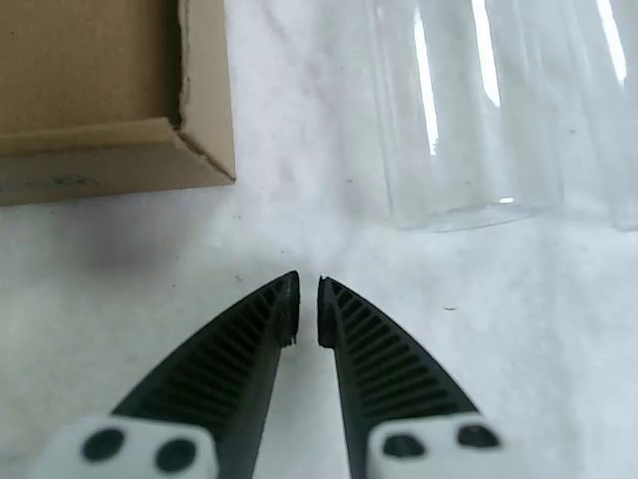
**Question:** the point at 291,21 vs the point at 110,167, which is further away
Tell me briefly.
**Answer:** The point at 291,21, it's more distant.

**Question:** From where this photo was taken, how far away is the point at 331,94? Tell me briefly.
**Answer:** Roughly 0.191m.

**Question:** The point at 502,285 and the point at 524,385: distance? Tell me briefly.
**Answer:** Roughly 0.040m in a straight line.

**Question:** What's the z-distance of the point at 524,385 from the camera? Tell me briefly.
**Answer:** About 0.179m from the camera.

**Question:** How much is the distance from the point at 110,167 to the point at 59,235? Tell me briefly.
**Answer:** Looks like 0.077m.

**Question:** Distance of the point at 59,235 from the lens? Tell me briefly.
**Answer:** The point at 59,235 sits about 0.188m away.

